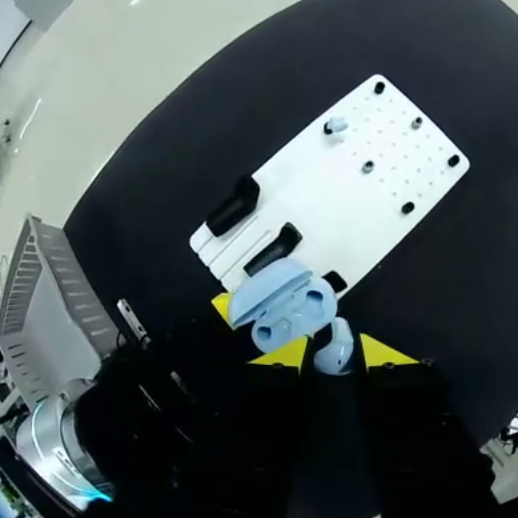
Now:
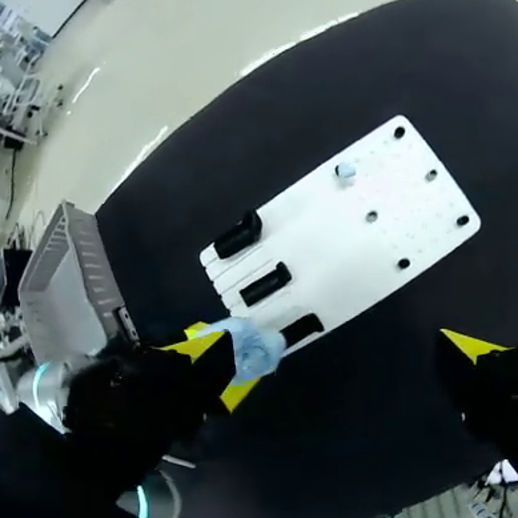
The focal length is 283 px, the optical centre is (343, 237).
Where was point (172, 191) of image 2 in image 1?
[148, 181]
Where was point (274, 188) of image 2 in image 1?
[262, 155]
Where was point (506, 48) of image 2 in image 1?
[460, 11]
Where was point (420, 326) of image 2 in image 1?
[432, 268]
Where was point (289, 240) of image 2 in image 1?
[287, 204]
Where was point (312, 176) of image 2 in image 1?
[300, 137]
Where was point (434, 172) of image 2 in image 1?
[419, 120]
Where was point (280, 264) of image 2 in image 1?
[286, 225]
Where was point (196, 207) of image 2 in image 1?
[178, 191]
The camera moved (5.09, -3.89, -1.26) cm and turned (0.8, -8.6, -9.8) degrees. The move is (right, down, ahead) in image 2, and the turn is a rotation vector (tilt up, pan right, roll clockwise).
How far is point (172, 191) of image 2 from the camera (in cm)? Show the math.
Match in image 1: (148, 181)
Lens distortion: too large to triangulate
Depth by eye ≈ 32.9 cm
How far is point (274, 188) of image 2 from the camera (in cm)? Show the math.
Match in image 1: (262, 155)
Lens distortion: too large to triangulate
Depth by eye ≈ 31.4 cm
